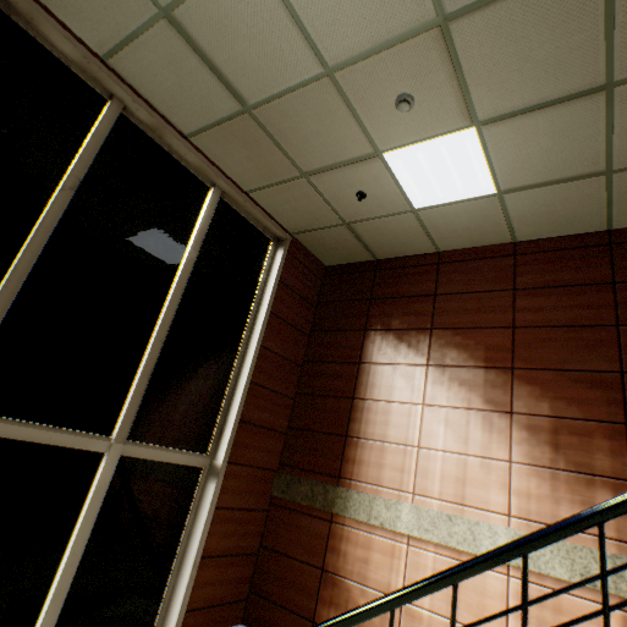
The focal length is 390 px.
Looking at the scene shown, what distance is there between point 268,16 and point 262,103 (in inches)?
33.9

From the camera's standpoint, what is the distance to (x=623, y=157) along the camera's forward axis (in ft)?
11.1

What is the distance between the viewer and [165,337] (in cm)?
439

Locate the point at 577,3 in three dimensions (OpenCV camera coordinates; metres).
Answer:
(1.76, -2.07, 2.44)

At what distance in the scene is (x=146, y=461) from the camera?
424 centimetres

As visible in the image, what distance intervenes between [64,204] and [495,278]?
4767mm

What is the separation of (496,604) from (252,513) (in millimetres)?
2929

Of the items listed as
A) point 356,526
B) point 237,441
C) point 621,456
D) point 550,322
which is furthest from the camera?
point 237,441

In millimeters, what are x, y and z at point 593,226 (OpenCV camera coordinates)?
(3241, -1006, 4308)

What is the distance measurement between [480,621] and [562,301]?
12.3 feet

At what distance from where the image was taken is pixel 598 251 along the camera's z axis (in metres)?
4.29

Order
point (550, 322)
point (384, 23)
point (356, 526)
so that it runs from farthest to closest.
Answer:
point (356, 526) > point (550, 322) > point (384, 23)

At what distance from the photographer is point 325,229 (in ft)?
18.5

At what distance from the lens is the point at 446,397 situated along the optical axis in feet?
15.2

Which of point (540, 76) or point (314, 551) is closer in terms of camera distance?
point (540, 76)

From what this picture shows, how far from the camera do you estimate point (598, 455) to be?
3.59 meters

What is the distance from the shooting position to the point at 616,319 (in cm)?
393

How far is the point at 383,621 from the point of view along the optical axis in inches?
161

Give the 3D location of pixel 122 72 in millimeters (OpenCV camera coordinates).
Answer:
(-1863, -2370, 3889)

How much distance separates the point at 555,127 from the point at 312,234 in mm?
3359

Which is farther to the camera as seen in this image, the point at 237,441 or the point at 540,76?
the point at 237,441

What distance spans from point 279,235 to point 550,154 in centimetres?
360

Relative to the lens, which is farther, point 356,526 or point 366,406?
point 366,406
